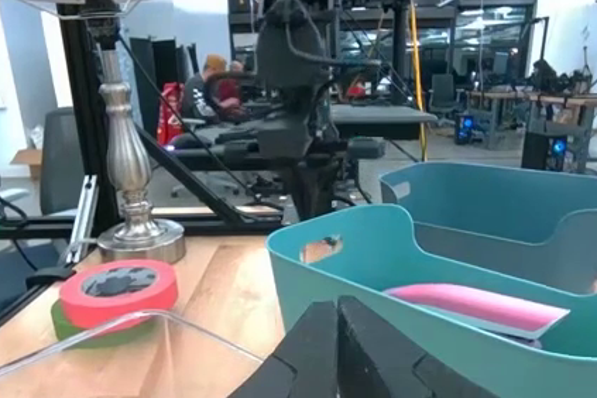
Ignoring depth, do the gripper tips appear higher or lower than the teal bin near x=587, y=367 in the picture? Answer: higher
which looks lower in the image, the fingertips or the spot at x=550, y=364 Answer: the spot at x=550, y=364
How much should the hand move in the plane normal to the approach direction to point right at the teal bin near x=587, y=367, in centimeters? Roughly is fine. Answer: right 13, down 8
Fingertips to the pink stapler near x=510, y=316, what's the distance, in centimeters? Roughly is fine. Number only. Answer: 29
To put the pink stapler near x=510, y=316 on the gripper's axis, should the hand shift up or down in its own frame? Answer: down
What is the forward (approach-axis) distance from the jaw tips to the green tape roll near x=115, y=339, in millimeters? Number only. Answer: 297
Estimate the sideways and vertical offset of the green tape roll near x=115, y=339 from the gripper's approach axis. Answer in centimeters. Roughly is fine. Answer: left 19, down 20
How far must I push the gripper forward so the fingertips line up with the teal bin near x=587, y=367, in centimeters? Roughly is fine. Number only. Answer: 8
